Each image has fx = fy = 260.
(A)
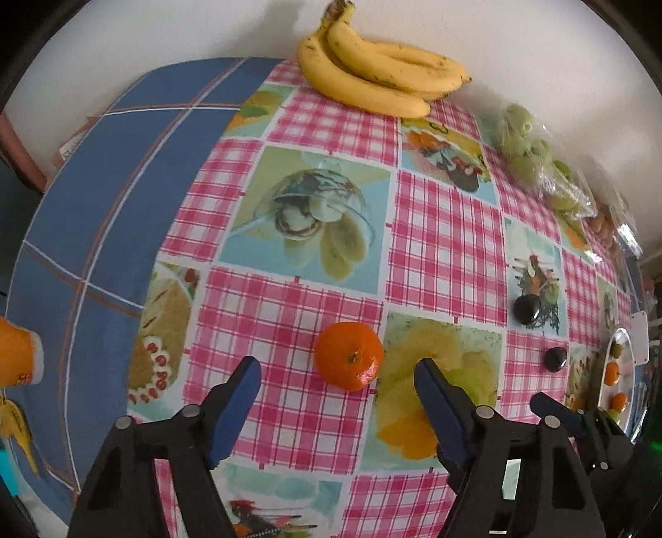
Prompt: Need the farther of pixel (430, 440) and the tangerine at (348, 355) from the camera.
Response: pixel (430, 440)

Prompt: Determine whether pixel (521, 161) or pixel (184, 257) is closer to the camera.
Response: pixel (184, 257)

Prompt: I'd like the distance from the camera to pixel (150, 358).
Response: ~141 millimeters

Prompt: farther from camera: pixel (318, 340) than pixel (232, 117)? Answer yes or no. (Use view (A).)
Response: no

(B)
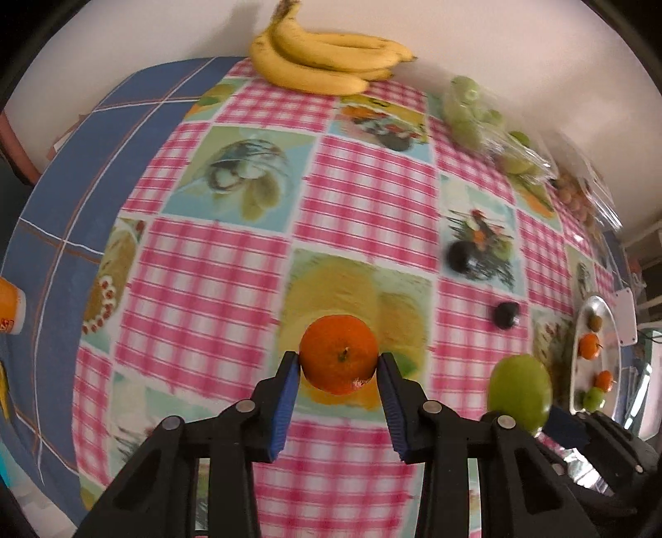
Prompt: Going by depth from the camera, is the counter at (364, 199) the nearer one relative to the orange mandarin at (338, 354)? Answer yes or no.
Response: no

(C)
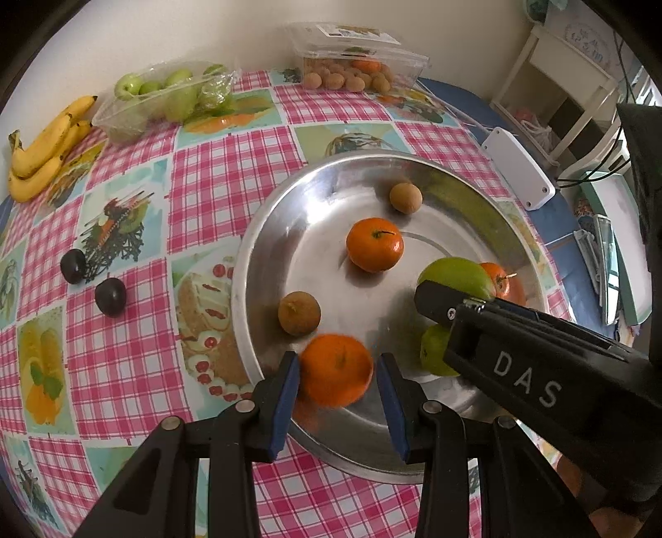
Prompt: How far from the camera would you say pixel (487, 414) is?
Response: ~143 millimeters

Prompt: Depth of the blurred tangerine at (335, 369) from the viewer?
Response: ~108 millimeters

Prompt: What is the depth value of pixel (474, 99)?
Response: ~365 millimeters

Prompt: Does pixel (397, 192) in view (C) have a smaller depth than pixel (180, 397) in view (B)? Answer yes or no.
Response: no

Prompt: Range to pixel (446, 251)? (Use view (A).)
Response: ~197 millimeters

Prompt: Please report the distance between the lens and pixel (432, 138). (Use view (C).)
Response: ~254 millimeters

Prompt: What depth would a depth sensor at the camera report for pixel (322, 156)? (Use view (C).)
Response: ~212 millimeters

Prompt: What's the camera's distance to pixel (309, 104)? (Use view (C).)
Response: ~240 millimeters

